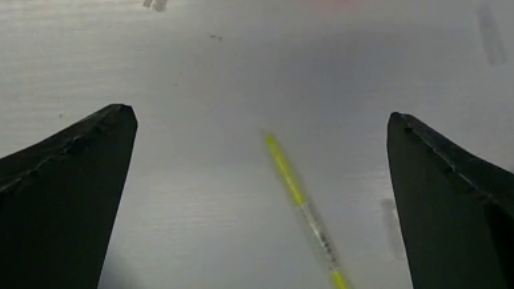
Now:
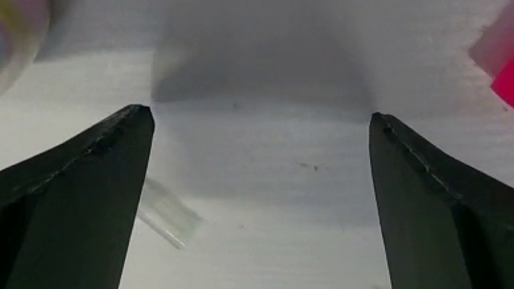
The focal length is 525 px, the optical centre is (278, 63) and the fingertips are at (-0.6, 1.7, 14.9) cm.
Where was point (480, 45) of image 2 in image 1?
out of view
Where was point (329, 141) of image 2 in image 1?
[227, 18]
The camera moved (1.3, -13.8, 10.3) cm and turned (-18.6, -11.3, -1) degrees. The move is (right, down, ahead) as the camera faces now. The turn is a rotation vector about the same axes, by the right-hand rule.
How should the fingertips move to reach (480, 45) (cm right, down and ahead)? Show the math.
Same point in image 1: out of view, so can't triangulate
Depth ≈ 14.3 cm
Right of the camera = (x - centre x) * depth / focal length = (480 - 278) * 14.3 / 525 = 5.5 cm
Down from the camera = (y - centre y) * depth / focal length = (45 - 63) * 14.3 / 525 = -0.5 cm
Offset = (right, down, depth) - fingertips = (5.5, -0.5, 14.3) - (-0.6, 1.7, 14.9) = (6.1, -2.2, -0.6) cm
Would the fingertips close on that exact spot? no
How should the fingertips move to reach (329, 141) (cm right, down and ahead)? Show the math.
Same point in image 1: (227, 18)
Lens distortion: small
Without the rotation = (227, 18) rotated by (18.6, 11.3, 1) degrees = (334, -166)
Disparity in y = -166 - 141 = -307 px
Pixels from centre = -166 - 63 = -229 px
Depth = (focal length * move down - pixels from centre * move ahead) / disparity = (525 * (-13.8) - (-229) * 10.3) / (-307) = (-7245 - (-2358.7)) / (-307) = -4886.3 / (-307) = 15.9 cm
Right of the camera = (x - centre x) * depth / focal length = (329 - 278) * 15.9 / 525 = 1.5 cm
Down from the camera = (y - centre y) * depth / focal length = (141 - 63) * 15.9 / 525 = 2.4 cm
Offset = (right, down, depth) - fingertips = (1.5, 2.4, 15.9) - (-0.6, 1.7, 14.9) = (2.1, 0.7, 1.0) cm
Would the fingertips close on that exact spot? maybe
